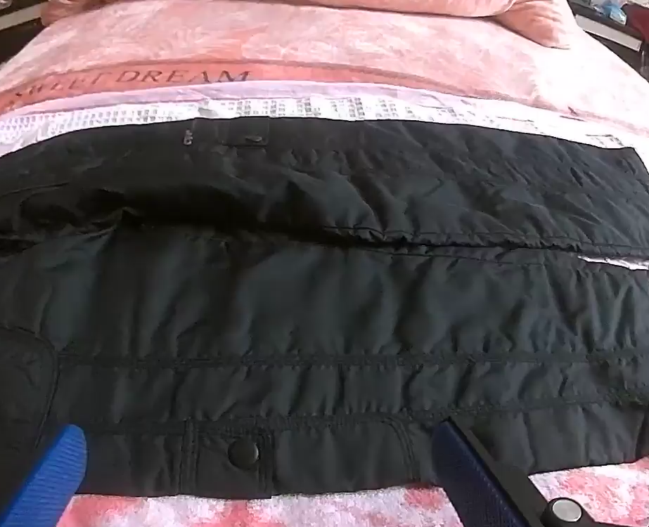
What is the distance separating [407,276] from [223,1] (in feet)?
2.949

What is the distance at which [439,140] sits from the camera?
1.588 ft

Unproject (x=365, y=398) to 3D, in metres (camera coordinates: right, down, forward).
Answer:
(0.028, 0.086, 0.268)

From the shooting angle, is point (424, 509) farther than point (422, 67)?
No

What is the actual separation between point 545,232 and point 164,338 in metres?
0.361

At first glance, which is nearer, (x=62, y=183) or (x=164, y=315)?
(x=164, y=315)

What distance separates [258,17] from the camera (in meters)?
0.811

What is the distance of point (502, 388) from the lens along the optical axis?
28.3 centimetres

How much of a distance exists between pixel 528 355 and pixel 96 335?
1.056ft

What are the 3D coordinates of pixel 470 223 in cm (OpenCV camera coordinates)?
(13.5, -3.8, 38.3)

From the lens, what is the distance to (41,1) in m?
1.188

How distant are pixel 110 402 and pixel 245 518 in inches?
4.55

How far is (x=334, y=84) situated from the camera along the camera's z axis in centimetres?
59.4

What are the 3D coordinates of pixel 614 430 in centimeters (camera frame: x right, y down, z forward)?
(23.6, 12.2, 26.8)

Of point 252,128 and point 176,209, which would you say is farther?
point 252,128

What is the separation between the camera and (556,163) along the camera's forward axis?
1.629 ft

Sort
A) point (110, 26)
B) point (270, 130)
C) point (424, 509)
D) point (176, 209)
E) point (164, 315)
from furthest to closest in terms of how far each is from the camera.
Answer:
point (110, 26)
point (270, 130)
point (176, 209)
point (164, 315)
point (424, 509)

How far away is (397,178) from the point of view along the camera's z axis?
16.37 inches

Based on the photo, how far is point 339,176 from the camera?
404 mm

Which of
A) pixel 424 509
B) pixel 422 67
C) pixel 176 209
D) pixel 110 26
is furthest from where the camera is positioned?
pixel 110 26

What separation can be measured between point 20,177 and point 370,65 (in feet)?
1.792

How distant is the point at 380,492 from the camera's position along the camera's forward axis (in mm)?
234

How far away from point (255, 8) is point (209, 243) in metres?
0.756
